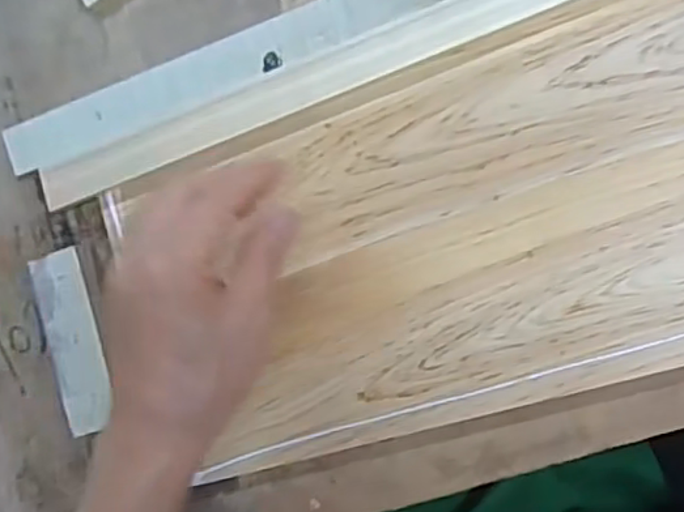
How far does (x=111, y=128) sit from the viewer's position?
47.6 centimetres

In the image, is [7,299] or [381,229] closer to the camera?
[381,229]

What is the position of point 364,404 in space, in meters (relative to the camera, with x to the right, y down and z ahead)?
(0.014, 0.083, 0.435)

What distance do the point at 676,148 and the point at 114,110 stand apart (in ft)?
1.062

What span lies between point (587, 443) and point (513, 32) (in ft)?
0.757

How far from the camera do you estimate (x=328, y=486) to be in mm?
449

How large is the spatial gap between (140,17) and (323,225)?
6.87 inches

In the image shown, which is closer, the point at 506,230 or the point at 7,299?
the point at 506,230

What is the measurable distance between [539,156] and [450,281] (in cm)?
8.6

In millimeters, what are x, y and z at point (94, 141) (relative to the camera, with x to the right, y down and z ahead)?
(-139, -67, 478)

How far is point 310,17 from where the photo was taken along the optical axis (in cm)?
44.3

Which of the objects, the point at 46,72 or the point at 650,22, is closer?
the point at 650,22

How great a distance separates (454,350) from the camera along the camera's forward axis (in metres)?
0.420

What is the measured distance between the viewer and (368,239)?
1.435ft

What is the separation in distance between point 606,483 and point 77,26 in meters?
0.436

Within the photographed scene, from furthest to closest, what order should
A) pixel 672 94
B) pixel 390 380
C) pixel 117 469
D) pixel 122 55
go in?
pixel 122 55 > pixel 390 380 > pixel 672 94 > pixel 117 469

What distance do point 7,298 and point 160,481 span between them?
21.3cm

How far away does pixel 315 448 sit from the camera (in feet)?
1.434

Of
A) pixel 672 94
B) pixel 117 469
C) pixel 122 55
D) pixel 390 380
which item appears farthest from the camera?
pixel 122 55

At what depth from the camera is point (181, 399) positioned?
341mm

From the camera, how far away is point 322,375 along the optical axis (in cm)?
44.5

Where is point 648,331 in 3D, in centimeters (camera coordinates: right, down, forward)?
(16.4, 4.1, 39.1)

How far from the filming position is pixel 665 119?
0.388 m
